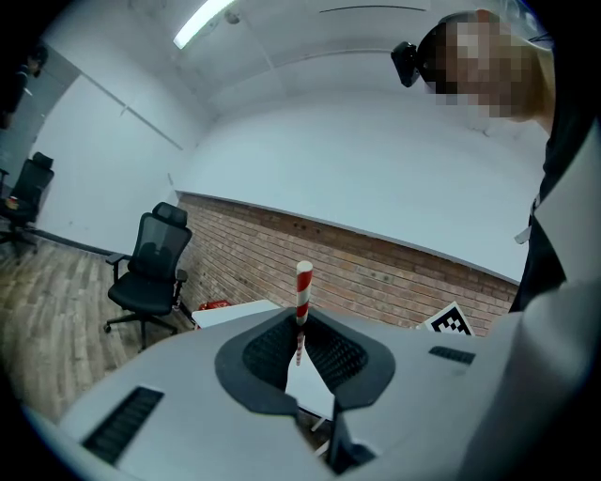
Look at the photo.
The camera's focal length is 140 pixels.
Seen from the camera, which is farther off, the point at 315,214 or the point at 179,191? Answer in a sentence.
The point at 179,191 is deeper.
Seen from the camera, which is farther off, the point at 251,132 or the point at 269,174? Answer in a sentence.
The point at 251,132 is deeper.
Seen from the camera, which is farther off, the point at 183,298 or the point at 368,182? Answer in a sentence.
The point at 183,298 is deeper.
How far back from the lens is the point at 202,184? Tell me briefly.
Roughly 1.58 meters from the viewpoint.
